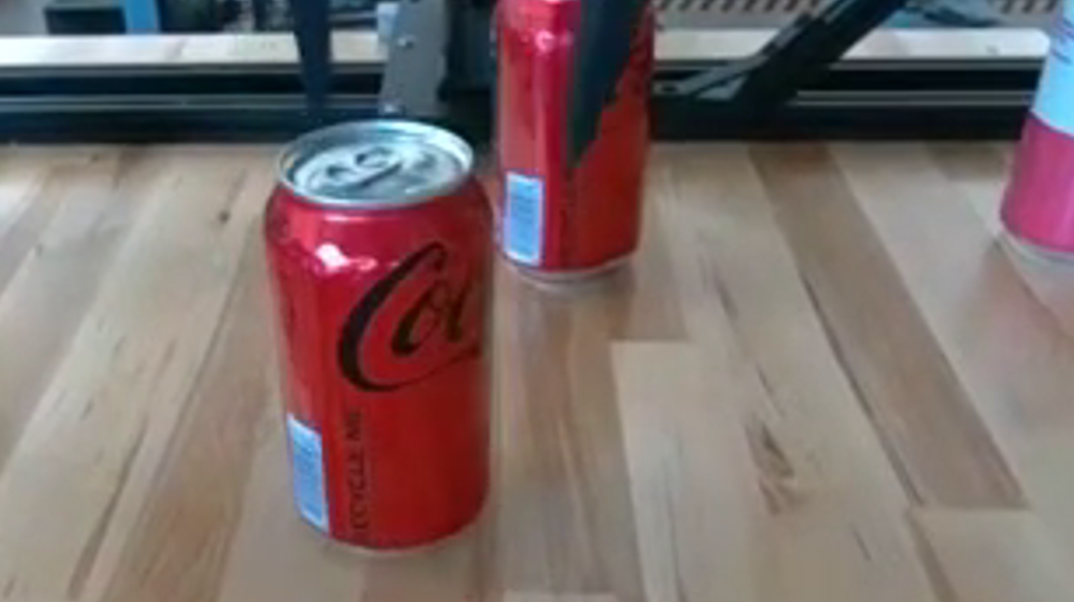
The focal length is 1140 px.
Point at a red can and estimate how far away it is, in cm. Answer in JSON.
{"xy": [379, 211], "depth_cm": 29.5}
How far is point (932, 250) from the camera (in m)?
0.514
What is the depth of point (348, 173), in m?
0.308
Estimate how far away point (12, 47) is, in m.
0.744
